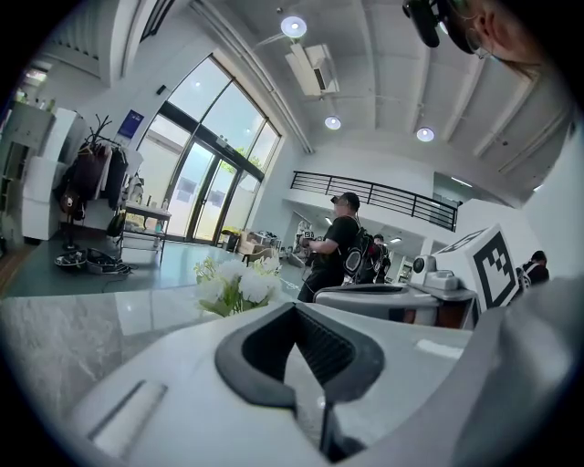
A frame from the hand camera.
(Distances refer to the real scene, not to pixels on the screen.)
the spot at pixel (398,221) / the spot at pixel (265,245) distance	4.14 metres
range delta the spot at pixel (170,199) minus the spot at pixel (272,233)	-2.95 metres
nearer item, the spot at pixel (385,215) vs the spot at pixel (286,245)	the spot at pixel (385,215)
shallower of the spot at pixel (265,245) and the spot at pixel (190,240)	the spot at pixel (190,240)
